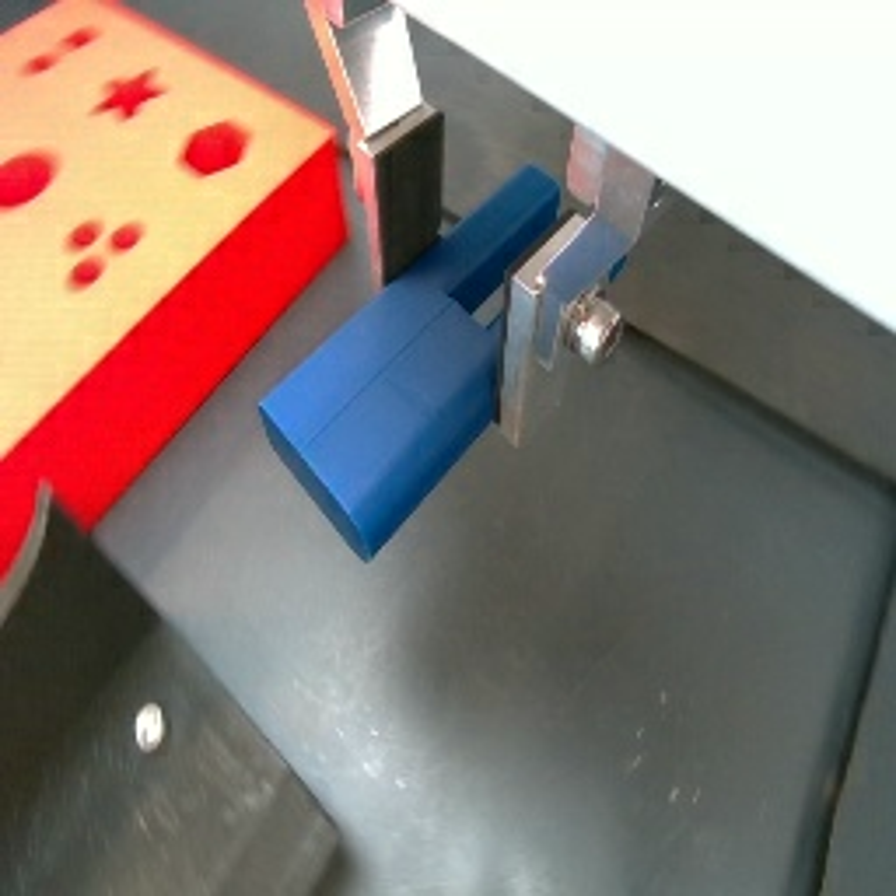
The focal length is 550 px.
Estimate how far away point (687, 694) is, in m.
0.195
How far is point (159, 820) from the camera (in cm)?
17.9
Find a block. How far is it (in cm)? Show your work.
Location: (397, 397)
Opposite edges: (383, 296), (492, 405)
Span in pixels = sqrt((492 - 383)^2 + (405 - 296)^2) = 154 px
Physical span ≈ 3.6 cm
Distance = focal length * physical span / span in pixels = 550 * 3.6 / 154 = 12.9 cm
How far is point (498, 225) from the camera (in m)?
0.154
